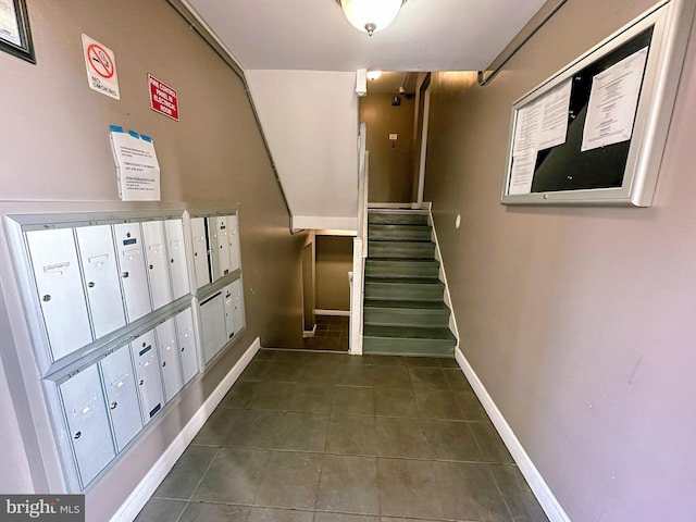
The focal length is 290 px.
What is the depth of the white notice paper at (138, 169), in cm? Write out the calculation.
Opposite edges: (131, 131), (142, 201)
True size ≈ 30.0 cm
Apparent size = √((142 − 131)² + (201 − 131)²) = 71 px
Depth = focal length × true size / apparent size = 290 × 30.0 / 71 = 122.5 cm
